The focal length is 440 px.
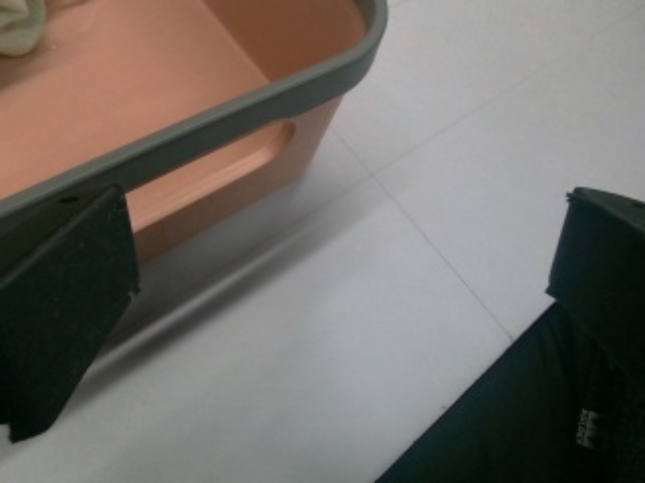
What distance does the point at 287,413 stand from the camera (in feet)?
0.564

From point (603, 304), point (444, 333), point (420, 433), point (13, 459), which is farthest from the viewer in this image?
point (444, 333)

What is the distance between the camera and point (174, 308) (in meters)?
0.178

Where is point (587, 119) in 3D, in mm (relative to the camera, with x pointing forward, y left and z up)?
(283, -171, 79)

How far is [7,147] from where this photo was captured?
0.617 ft

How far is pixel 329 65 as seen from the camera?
134 mm

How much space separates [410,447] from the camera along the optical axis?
0.177m

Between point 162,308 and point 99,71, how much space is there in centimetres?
12.7

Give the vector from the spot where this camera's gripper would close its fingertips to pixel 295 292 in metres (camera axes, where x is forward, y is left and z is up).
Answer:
(0.085, 0.015, -0.027)

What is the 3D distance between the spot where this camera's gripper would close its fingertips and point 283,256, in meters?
0.093

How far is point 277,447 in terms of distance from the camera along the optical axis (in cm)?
16.6

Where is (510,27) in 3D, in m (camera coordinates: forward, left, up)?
(0.305, -0.131, 0.149)

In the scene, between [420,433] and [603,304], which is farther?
[420,433]

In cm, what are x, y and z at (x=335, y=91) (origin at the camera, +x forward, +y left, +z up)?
(14.3, -0.4, 4.9)

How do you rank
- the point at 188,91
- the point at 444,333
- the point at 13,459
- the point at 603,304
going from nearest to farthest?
1. the point at 603,304
2. the point at 13,459
3. the point at 444,333
4. the point at 188,91

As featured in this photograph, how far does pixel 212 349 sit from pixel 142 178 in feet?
0.281

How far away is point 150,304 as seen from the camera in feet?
0.580

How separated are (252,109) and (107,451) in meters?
0.129

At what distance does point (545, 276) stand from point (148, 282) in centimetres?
19.3

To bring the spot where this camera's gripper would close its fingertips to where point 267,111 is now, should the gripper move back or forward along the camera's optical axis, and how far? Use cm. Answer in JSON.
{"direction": "forward", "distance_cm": 2.0}

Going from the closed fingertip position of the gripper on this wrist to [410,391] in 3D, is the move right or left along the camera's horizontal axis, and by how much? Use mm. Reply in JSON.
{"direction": "right", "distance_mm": 35}

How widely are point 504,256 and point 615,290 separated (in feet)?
0.508

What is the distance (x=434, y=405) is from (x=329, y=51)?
0.517 ft

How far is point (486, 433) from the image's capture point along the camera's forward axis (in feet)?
0.616

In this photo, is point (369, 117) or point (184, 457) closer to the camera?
point (184, 457)

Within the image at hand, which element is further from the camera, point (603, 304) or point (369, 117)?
point (369, 117)

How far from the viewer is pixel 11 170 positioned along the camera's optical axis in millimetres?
185
